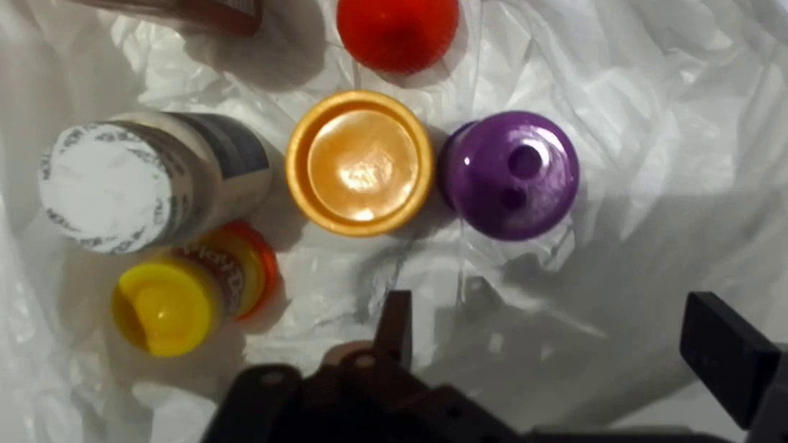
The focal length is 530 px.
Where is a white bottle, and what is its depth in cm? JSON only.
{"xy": [153, 175], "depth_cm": 15.3}
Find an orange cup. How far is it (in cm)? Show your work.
Position in the image: (360, 148)
Edges: (286, 163), (433, 163)
Apparent size = 433 - 286 = 147 px
True size: about 5.0 cm
Depth = focal length * true size / apparent size = 530 * 5.0 / 147 = 18.0 cm
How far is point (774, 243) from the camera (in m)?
0.249
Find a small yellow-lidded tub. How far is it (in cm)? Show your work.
Position in the image: (204, 284)
Edges: (120, 330), (273, 253)
Apparent size = sqrt((273 - 120)^2 + (330 - 253)^2) = 171 px
True size: about 6.7 cm
Depth = focal length * true size / apparent size = 530 * 6.7 / 171 = 20.8 cm
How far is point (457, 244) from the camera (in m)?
0.237
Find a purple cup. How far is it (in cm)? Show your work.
Position in the image: (507, 159)
Edges: (445, 198), (576, 156)
Apparent size = sqrt((576 - 445)^2 + (198 - 156)^2) = 138 px
True size: about 4.7 cm
Depth = focal length * true size / apparent size = 530 * 4.7 / 138 = 18.1 cm
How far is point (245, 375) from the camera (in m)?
0.108
